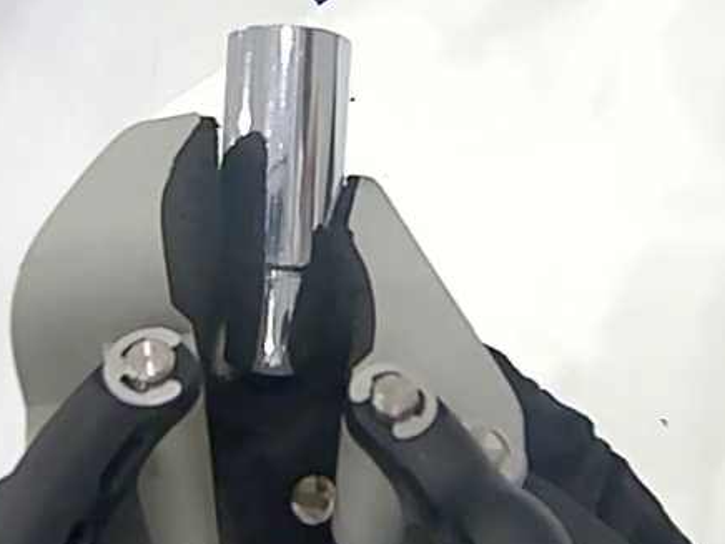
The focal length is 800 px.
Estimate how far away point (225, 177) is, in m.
0.12
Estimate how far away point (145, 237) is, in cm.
10.0
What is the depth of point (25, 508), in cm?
7.3
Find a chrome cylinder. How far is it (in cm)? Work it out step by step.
Pixel: (290, 75)
Edges: (268, 373), (290, 25)
Apparent size = √((290 - 268)² + (373 - 25)²) = 349 px
Real size ≈ 5.0 cm
Distance = focal length · real size / apparent size = 800 · 5.0 / 349 = 11.5 cm
